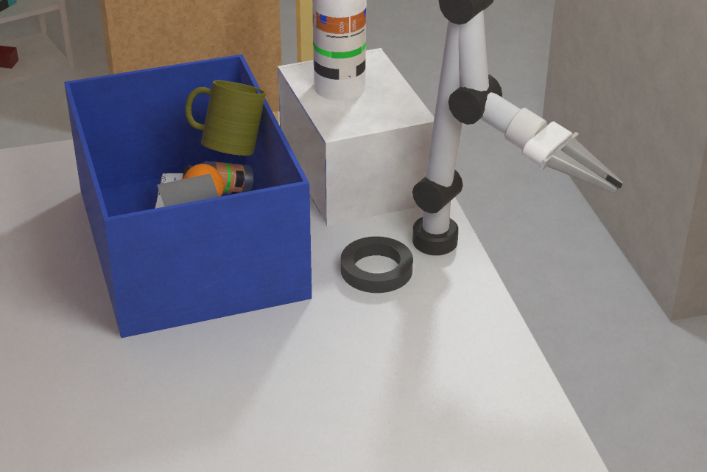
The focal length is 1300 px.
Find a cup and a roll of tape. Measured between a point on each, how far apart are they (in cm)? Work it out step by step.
Cup: pixel (188, 190), depth ~ 195.9 cm
Roll of tape: pixel (375, 279), depth ~ 203.4 cm
Difference across the image ~ 31.4 cm
Depth difference = 203.4 - 195.9 = 7.5 cm
Total distance = sqrt(difference across the image**2 + depth difference**2) = sqrt(31.4**2 + 7.5**2) = 32.3 cm
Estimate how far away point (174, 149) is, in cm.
226.3
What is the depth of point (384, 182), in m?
2.17
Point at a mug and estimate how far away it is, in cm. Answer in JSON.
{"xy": [229, 116], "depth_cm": 204.7}
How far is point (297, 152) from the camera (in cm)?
235.0
